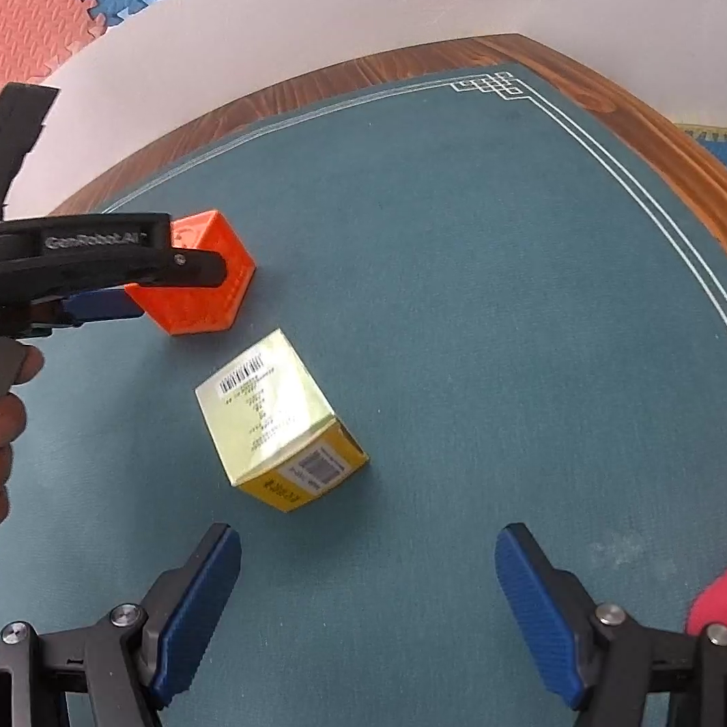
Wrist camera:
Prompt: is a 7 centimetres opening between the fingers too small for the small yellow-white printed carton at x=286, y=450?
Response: No.

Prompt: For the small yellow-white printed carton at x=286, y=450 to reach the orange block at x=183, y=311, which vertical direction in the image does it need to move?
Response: up

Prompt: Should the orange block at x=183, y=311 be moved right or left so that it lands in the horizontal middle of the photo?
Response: right

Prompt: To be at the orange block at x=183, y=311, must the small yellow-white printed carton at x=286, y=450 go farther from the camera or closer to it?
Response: farther

